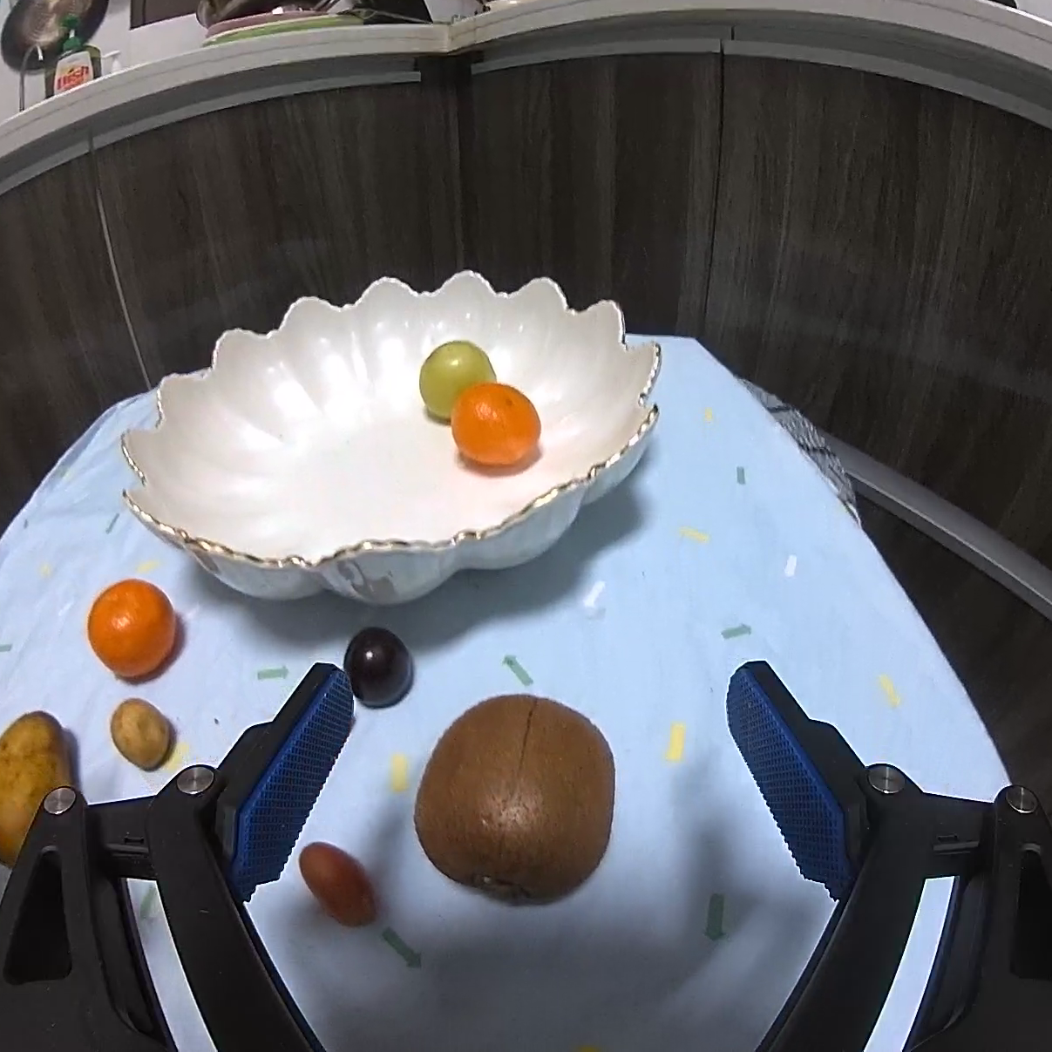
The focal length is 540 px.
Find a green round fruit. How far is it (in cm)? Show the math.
Position in the image: (455, 365)
Edges: (423, 399), (482, 351)
Size in pixels = √((482 − 423)² + (399 − 351)²) = 76 px
Physical size ≈ 4.6 cm
Distance = focal length × physical size ÷ size in pixels = 540 × 4.6 ÷ 76 = 32.7 cm
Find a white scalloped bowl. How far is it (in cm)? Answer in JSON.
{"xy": [295, 464], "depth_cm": 30.2}
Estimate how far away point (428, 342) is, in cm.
36.6
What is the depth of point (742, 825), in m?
0.149
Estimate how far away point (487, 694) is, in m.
0.195
